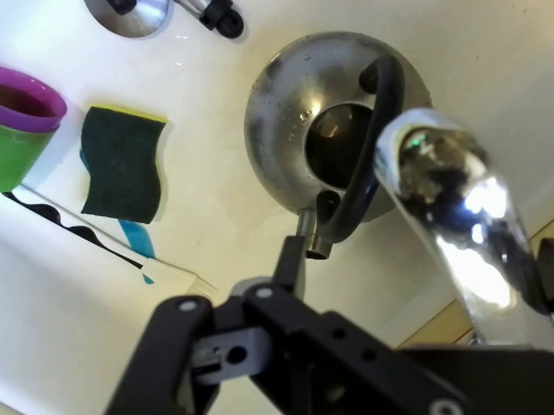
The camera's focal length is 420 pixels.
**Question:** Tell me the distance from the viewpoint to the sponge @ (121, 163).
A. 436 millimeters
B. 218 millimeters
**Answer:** A.

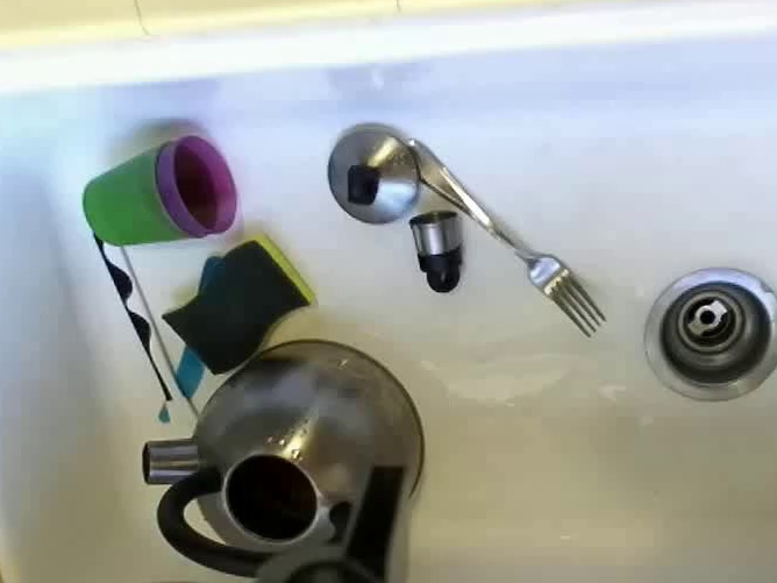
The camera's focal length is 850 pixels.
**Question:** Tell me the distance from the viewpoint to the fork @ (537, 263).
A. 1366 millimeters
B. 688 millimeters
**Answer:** B.

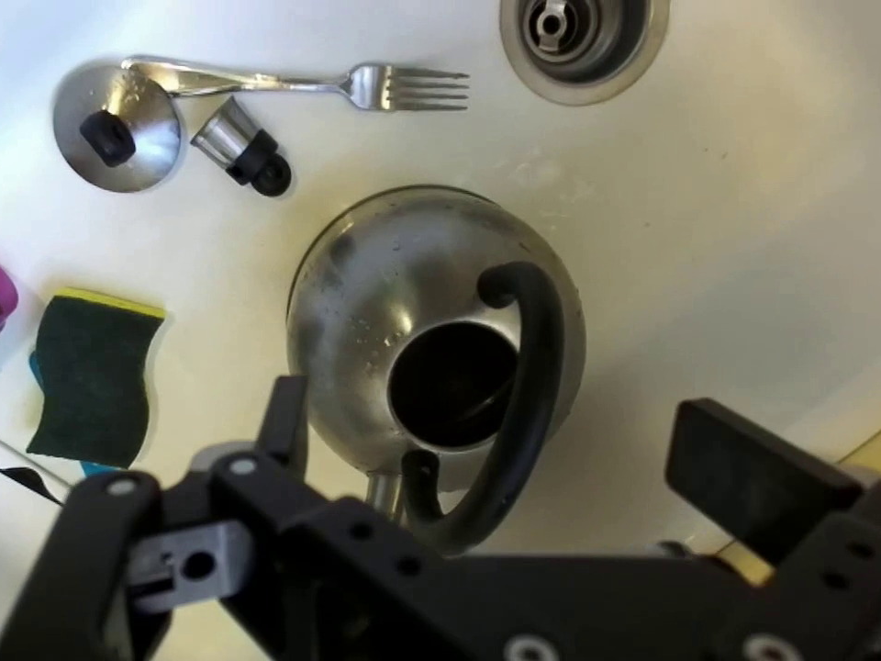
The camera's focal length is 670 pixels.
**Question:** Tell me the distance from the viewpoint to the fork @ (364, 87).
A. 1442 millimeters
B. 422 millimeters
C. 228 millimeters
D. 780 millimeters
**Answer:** B.

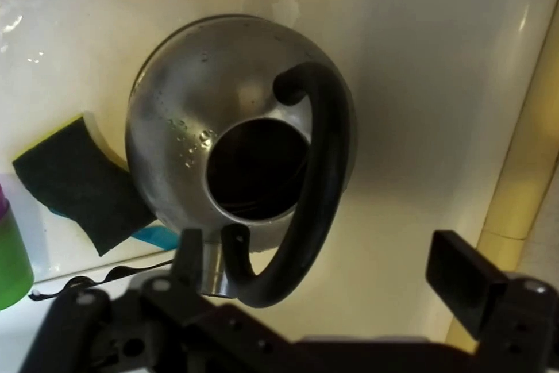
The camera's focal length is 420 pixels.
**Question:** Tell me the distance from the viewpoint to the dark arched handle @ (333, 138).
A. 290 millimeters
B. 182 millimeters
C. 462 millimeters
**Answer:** B.

